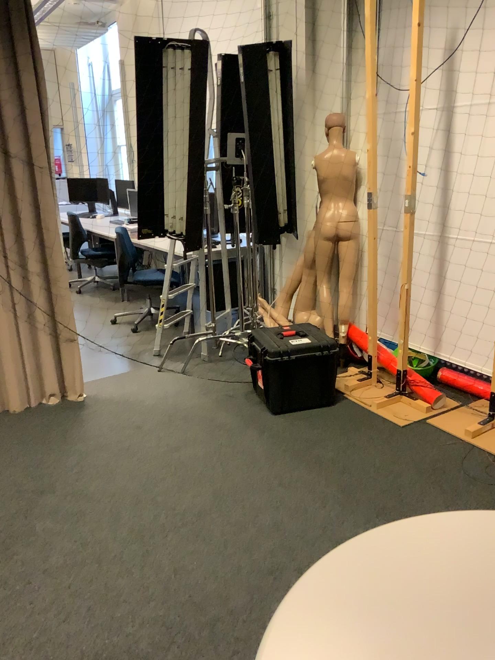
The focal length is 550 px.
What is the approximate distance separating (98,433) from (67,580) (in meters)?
1.15

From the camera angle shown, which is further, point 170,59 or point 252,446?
point 170,59

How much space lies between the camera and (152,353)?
436 centimetres

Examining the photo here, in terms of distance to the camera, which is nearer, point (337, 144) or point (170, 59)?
point (170, 59)

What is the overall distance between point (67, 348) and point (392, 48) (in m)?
2.85

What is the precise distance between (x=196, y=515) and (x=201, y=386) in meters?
1.42

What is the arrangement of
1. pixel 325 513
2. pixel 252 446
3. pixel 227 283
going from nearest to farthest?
pixel 325 513 → pixel 252 446 → pixel 227 283

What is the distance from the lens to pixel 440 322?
355 centimetres

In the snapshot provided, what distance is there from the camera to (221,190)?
14.2ft

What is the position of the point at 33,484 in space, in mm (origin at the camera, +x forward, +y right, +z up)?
(2652, -1030, -783)

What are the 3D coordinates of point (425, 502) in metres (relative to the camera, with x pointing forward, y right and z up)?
(2.43, 0.79, -0.80)

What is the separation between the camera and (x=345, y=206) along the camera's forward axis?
3770mm

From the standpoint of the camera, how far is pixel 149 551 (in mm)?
2180

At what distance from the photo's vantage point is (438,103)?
3.29 meters

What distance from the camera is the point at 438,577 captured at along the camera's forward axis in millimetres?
1041

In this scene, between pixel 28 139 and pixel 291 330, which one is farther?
pixel 291 330

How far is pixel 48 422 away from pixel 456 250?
2.69m

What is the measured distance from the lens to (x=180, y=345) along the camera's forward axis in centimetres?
448

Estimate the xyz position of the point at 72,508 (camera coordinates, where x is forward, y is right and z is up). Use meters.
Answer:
(2.47, -0.78, -0.83)

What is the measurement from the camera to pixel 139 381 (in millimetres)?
3852

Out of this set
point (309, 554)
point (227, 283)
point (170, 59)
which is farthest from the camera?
point (227, 283)

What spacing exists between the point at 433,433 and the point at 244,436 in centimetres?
104

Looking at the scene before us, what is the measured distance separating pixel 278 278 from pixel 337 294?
0.81 m
